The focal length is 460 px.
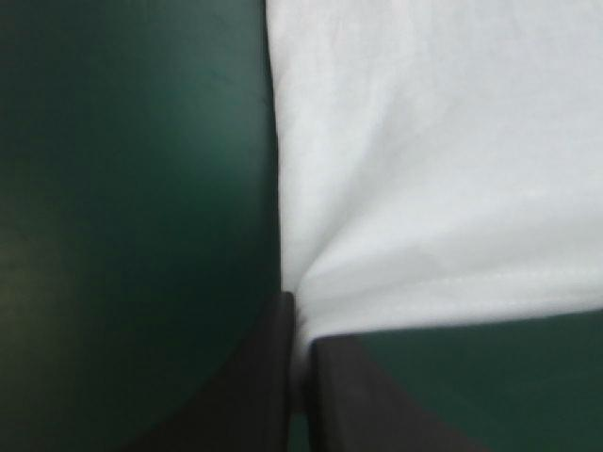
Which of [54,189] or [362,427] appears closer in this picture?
[362,427]

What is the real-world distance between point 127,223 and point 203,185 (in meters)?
0.03

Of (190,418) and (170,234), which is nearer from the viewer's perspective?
(190,418)

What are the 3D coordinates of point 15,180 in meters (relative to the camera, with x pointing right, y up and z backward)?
(-0.091, 0.007, -0.152)

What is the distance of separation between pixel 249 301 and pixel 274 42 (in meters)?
0.09

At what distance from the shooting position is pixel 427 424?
0.06 meters

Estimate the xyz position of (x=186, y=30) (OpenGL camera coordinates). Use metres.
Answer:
(-0.037, 0.058, -0.157)

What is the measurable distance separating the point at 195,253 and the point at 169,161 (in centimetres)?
3.3

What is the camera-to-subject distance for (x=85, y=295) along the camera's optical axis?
6.13 inches

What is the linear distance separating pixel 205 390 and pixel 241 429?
0.01 m

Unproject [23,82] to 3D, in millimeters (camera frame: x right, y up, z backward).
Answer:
(-88, 39, -152)

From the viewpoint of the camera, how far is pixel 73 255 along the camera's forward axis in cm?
15.5

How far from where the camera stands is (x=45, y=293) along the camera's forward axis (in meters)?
0.15

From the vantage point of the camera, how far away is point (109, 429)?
0.16 m

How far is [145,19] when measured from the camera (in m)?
0.15

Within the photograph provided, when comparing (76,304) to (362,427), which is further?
(76,304)

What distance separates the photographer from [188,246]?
15.9cm

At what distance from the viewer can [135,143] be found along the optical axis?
0.16 meters

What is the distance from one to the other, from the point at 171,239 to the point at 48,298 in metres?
0.04

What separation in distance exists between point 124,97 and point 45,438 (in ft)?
0.38

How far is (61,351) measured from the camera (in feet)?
0.51
